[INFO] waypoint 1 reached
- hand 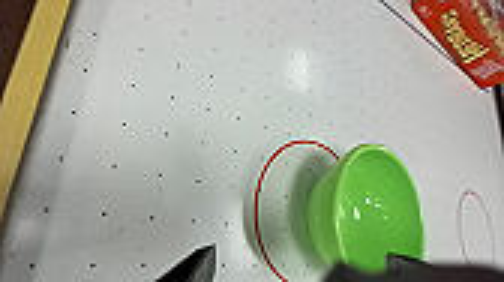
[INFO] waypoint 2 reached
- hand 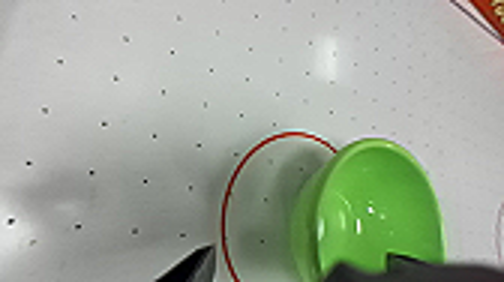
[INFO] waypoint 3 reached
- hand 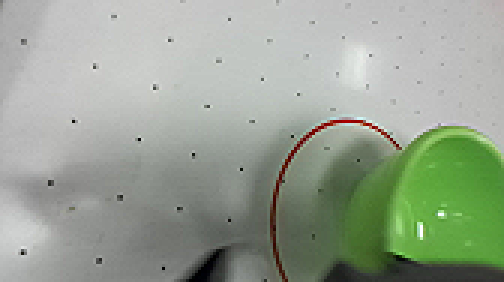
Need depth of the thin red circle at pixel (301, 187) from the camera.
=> 15.6 cm.
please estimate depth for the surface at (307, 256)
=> 15.3 cm.
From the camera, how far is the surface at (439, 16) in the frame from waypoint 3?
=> 23.0 cm.
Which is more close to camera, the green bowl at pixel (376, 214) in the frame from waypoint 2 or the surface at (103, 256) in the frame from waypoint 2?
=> The surface at (103, 256) in the frame from waypoint 2.
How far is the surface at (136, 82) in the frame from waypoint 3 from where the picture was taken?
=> 12.6 cm.
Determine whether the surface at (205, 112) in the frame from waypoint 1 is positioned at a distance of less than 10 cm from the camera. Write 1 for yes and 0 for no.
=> 0
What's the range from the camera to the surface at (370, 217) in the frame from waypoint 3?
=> 13.0 cm.
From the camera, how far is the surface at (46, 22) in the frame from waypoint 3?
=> 11.2 cm.
